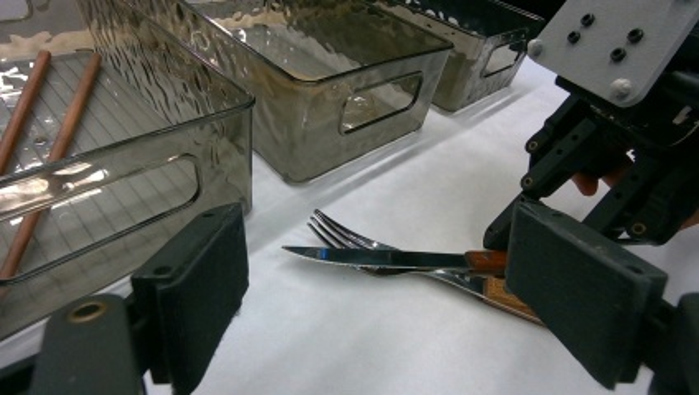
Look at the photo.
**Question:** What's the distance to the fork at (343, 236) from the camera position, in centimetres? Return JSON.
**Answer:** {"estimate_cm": 21.1}

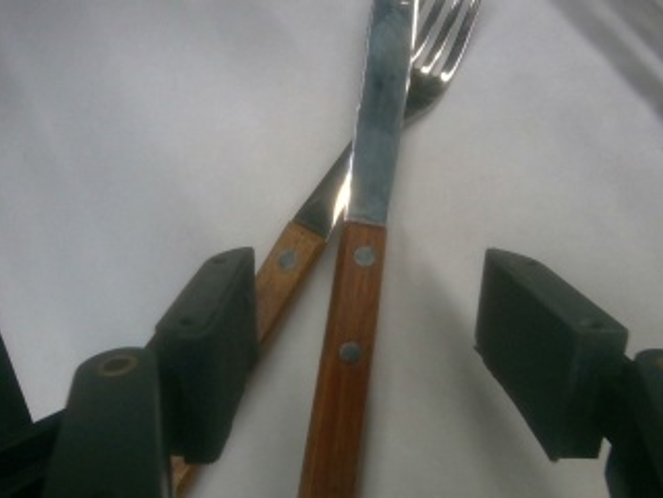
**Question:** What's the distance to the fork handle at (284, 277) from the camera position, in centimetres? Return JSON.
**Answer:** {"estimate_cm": 13.1}

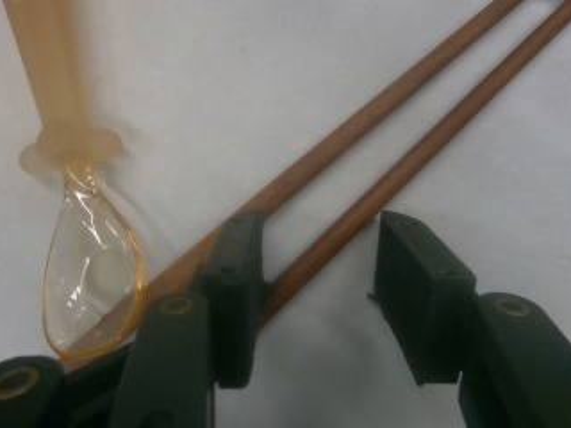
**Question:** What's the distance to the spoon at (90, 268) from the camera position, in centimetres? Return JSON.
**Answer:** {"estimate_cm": 11.1}

